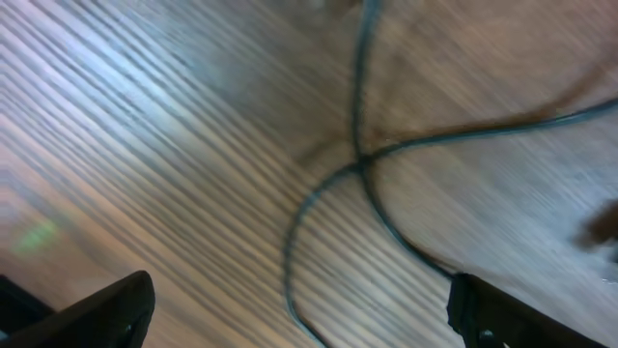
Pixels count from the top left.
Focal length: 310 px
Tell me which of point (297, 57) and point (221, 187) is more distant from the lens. point (221, 187)
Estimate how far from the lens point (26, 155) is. 168 mm
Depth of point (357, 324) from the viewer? 164 mm
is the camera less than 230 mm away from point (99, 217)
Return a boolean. true
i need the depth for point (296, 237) 149 mm
